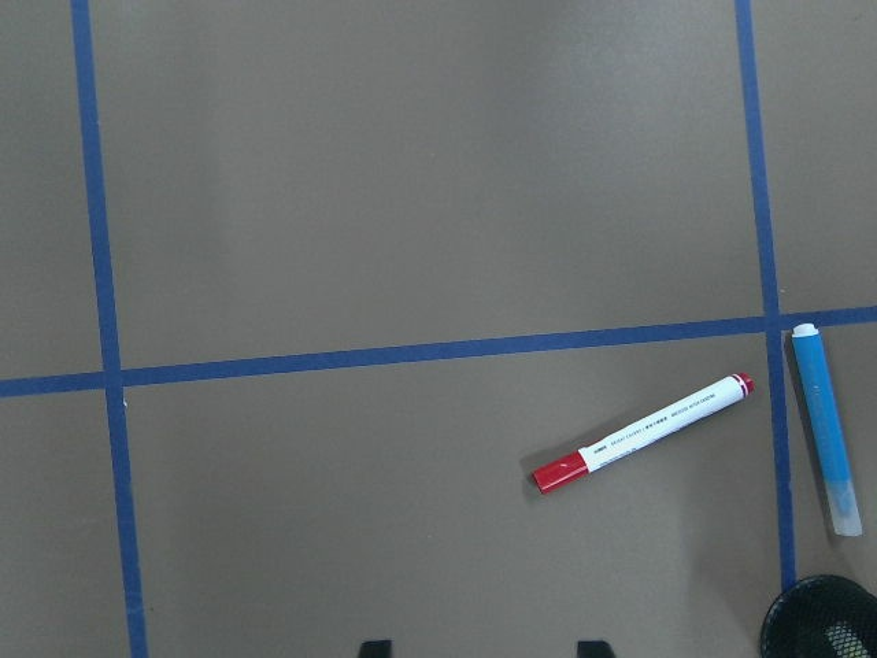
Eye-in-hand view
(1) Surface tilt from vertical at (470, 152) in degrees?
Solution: 90°
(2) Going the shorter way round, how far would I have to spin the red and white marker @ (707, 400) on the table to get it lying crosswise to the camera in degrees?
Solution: 25°
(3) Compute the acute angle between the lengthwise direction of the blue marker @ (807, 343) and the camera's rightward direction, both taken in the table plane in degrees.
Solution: 76°
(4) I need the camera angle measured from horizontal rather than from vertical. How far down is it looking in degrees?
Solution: 86°
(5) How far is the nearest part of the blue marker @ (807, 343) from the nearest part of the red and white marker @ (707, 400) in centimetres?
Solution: 3.2 cm
